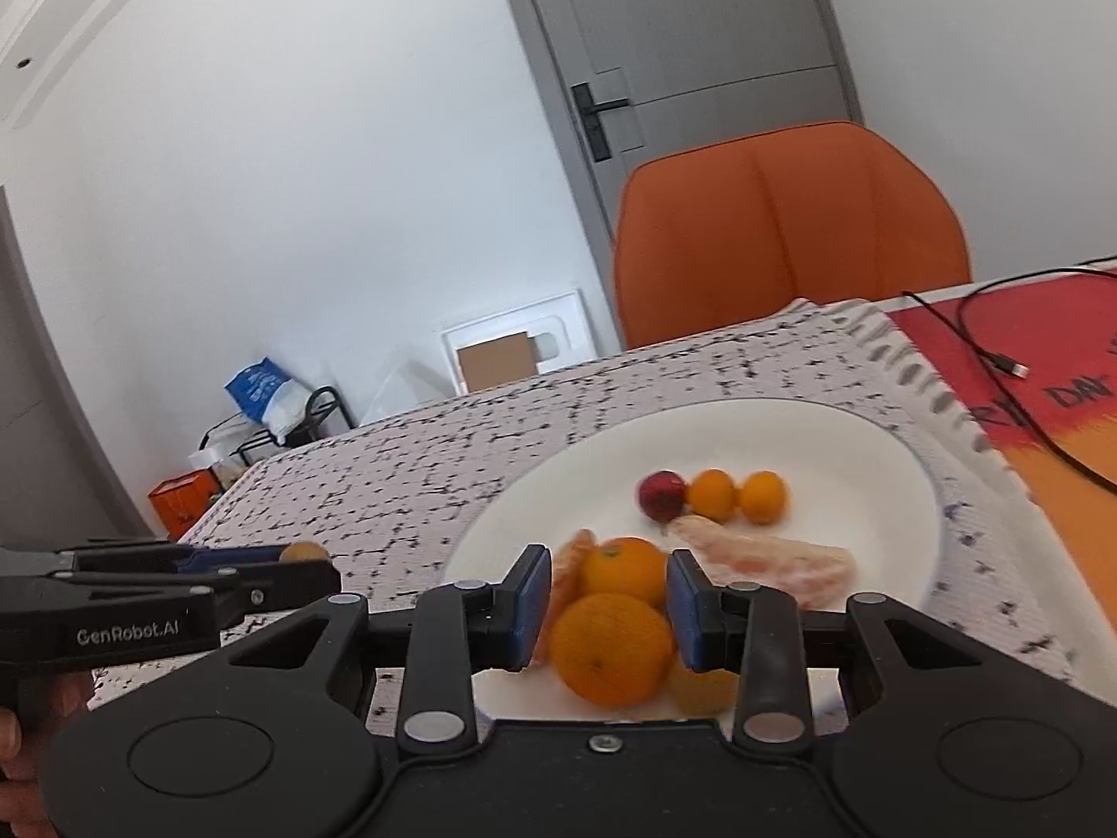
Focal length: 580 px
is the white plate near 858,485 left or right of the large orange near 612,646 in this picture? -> right
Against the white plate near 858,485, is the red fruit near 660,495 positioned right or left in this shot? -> left
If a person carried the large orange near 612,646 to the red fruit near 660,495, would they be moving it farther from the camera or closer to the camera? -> farther
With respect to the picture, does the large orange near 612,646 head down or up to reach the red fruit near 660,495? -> up
